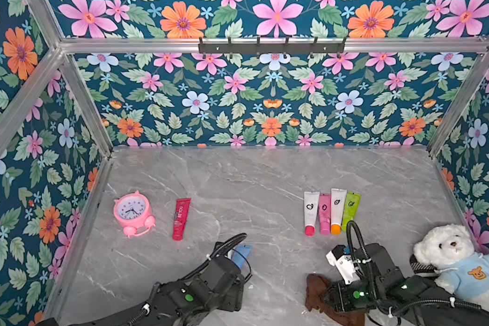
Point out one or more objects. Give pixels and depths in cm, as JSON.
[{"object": "magenta toothpaste tube", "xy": [183, 206], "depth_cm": 105.5}, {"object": "pink toothpaste tube", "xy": [324, 205], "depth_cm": 105.0}, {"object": "pink alarm clock", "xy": [133, 211], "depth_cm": 102.2}, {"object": "metal hook rail", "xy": [229, 47], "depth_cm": 93.4}, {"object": "white toothpaste tube orange cap", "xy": [338, 196], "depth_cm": 107.3}]
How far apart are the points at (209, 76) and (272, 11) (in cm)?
26.6
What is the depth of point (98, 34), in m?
0.934
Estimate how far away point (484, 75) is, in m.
0.999
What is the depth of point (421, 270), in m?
0.931
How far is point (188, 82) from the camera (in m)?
1.056
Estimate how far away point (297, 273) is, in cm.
93.2
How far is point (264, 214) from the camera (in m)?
1.050
